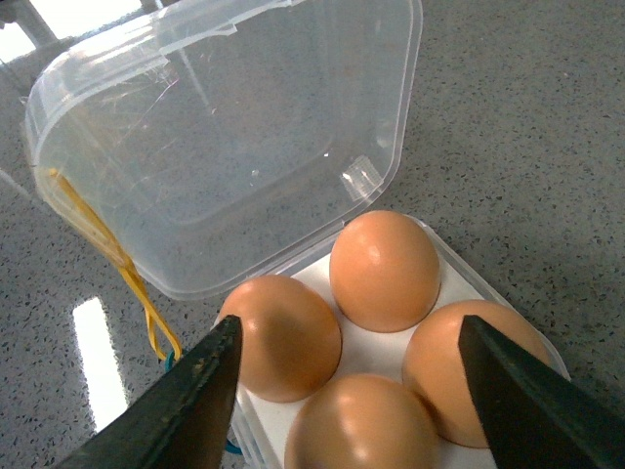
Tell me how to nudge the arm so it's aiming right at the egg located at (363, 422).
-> right 0.5 cm, then down 2.0 cm
